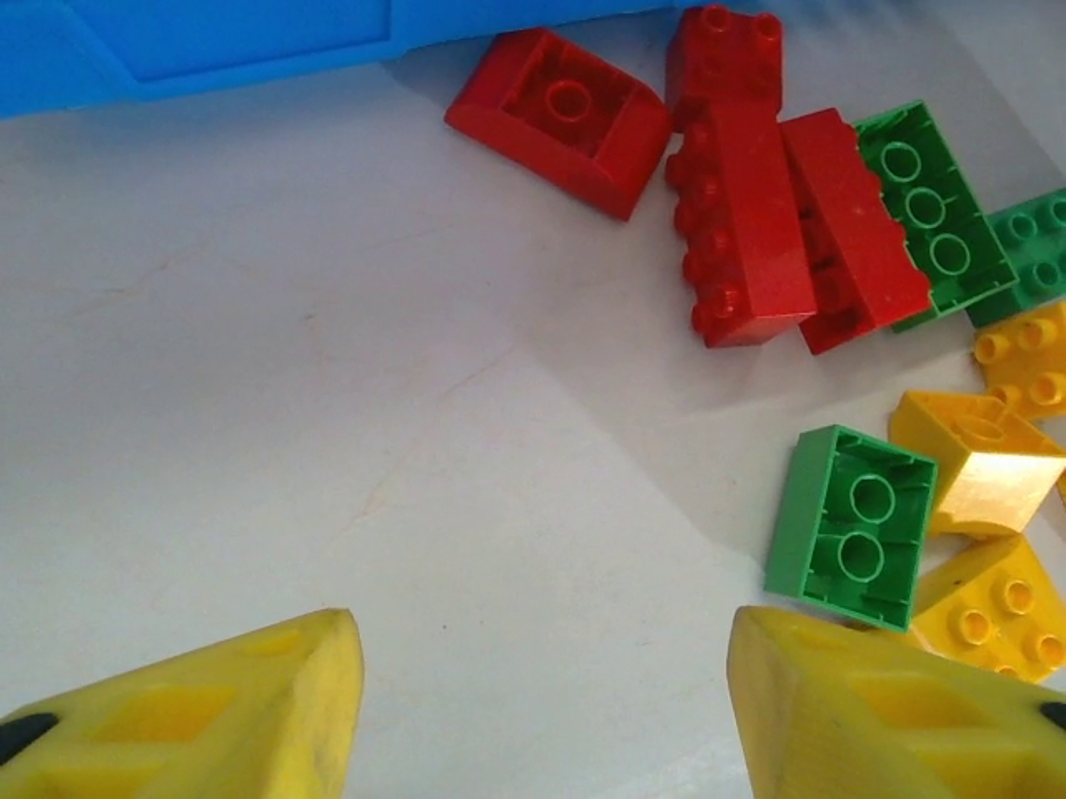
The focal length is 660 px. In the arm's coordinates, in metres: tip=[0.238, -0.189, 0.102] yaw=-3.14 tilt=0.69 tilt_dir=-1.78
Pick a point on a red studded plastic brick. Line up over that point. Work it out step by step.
Red studded plastic brick: at (542, 100)
Spot straight below the gripper: (491, 597)
Error right in the image: about 0.012 m
Error up in the image: about 0.137 m
Image right, in the arm's axes = (cos(yaw), sin(yaw)) = (cos(-3.14), sin(-3.14)) = (-1.000, -0.002)
Image up, in the arm's axes = (-sin(yaw), cos(yaw)) = (0.002, -1.000)
Move = error right * image right + error up * image up = 0.012 * (-1.000, -0.002) + 0.137 * (0.002, -1.000) = (-0.012, -0.137) m
Target = tip + move = (0.238, -0.189) + (-0.012, -0.137) = (0.226, -0.326) m
Distance to move = sqrt((-0.012)^2 + (-0.137)^2) = 0.138 m
Lined up before the move (within 0.02 m)? 0.138 >= 0.02, so no
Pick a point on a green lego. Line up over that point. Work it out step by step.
Green lego: at (850, 533)
Spot straight below the gripper: (491, 597)
Error right in the image: about 0.093 m
Error up in the image: about 0.016 m
Image right, in the arm's axes = (cos(yaw), sin(yaw)) = (cos(-3.14), sin(-3.14)) = (-1.000, -0.002)
Image up, in the arm's axes = (-sin(yaw), cos(yaw)) = (0.002, -1.000)
Move = error right * image right + error up * image up = 0.093 * (-1.000, -0.002) + 0.016 * (0.002, -1.000) = (-0.093, -0.016) m
Target = tip + move = (0.238, -0.189) + (-0.093, -0.016) = (0.145, -0.205) m
Distance to move = sqrt((-0.093)^2 + (-0.016)^2) = 0.094 m
Lined up before the move (within 0.02 m)? 0.094 >= 0.02, so no
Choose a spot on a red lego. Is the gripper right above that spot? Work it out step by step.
Red lego: at (723, 57)
Spot straight below the gripper: (491, 597)
Error right in the image: about 0.067 m
Error up in the image: about 0.156 m
Image right, in the arm's axes = (cos(yaw), sin(yaw)) = (cos(-3.14), sin(-3.14)) = (-1.000, -0.002)
Image up, in the arm's axes = (-sin(yaw), cos(yaw)) = (0.002, -1.000)
Move = error right * image right + error up * image up = 0.067 * (-1.000, -0.002) + 0.156 * (0.002, -1.000) = (-0.067, -0.156) m
Target = tip + move = (0.238, -0.189) + (-0.067, -0.156) = (0.171, -0.345) m
Distance to move = sqrt((-0.067)^2 + (-0.156)^2) = 0.170 m
Lined up (within 0.02 m)? 0.170 >= 0.02, so no
